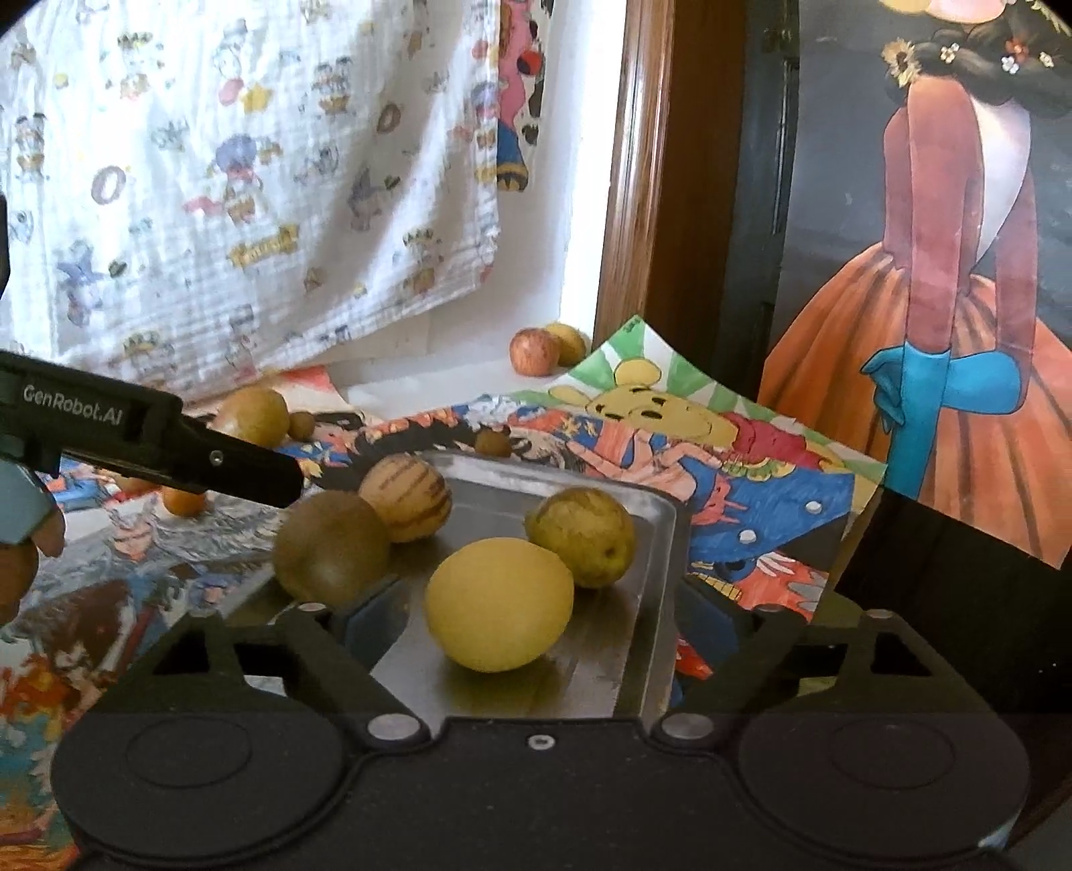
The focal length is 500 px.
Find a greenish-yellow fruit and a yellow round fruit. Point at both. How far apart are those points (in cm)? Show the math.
Greenish-yellow fruit: pixel (582, 524), depth ≈ 23.7 cm
Yellow round fruit: pixel (500, 597), depth ≈ 18.6 cm
Gap across the image ≈ 4.1 cm
Depth gap = 23.7 - 18.6 = 5.1 cm
Straight-line distance = sqrt(gap across the image^2 + depth gap^2) = sqrt(4.1^2 + 5.1^2) = 6.5 cm
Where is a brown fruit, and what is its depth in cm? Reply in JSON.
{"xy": [333, 545], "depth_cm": 21.4}
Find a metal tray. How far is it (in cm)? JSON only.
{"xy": [612, 663], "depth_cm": 21.2}
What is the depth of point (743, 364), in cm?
76.1
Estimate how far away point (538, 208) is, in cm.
61.6
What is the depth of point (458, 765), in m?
0.05
